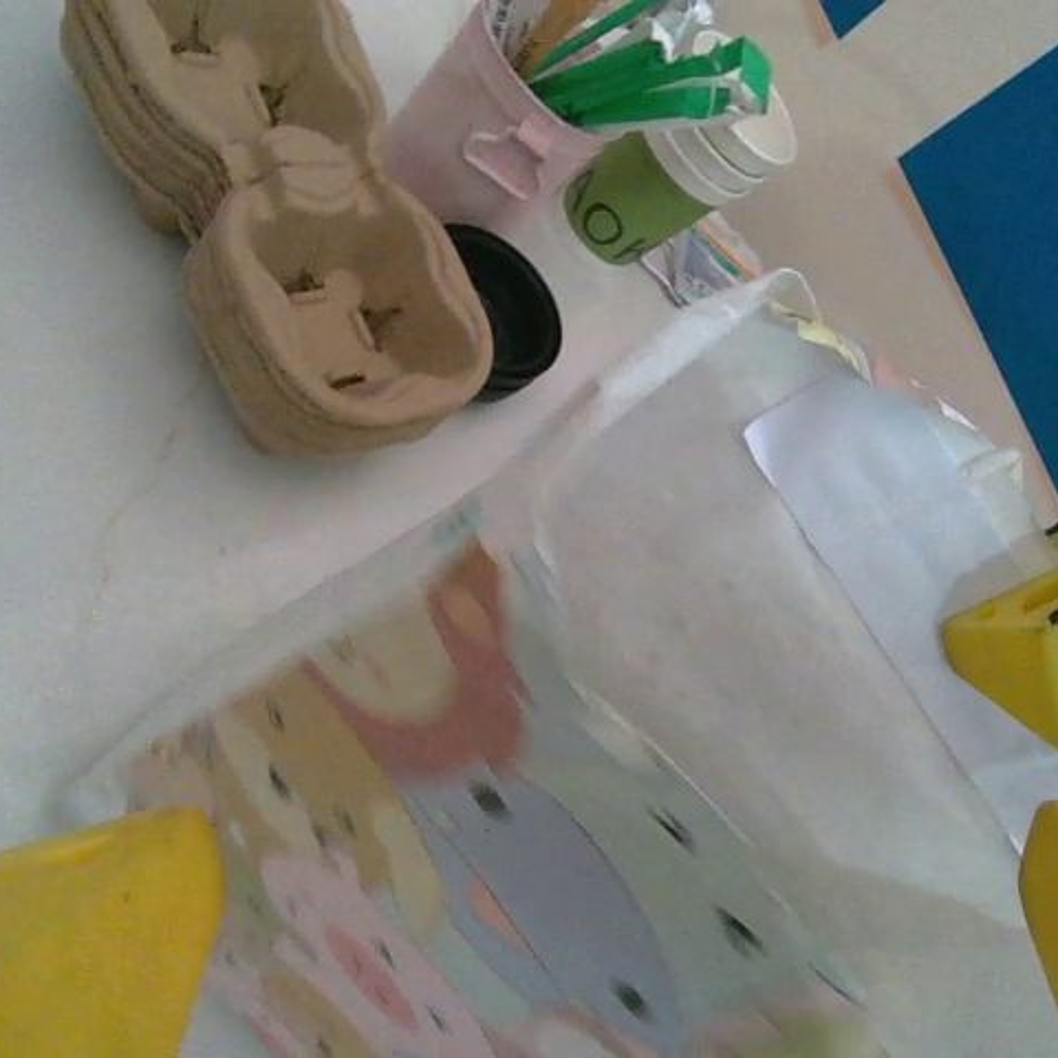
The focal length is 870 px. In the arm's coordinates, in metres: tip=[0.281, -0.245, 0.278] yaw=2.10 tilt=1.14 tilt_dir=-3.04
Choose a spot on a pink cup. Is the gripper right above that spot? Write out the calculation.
Pink cup: pixel (479, 148)
Going straight down, the gripper lands at: (50, 965)
Offset right in the picture ≈ 0.068 m
Offset up in the picture ≈ 0.359 m
Picture right, in the arm's axes = (cos(yaw), sin(yaw)) = (cos(2.10), sin(2.10)) = (-0.505, 0.863)
Picture up, in the arm's axes = (-sin(yaw), cos(yaw)) = (-0.863, -0.505)
Move = offset right · picture right + offset up · picture up = 0.068 · (-0.505, 0.863) + 0.359 · (-0.863, -0.505) = (-0.344, -0.123) m
New position = tip + move = (0.281, -0.245) + (-0.344, -0.123) = (-0.063, -0.368) m
Length of the move = √((-0.344)² + (-0.123)²) = 0.365 m
Lined up (within 0.02 m)? 0.365 ≥ 0.02, so no
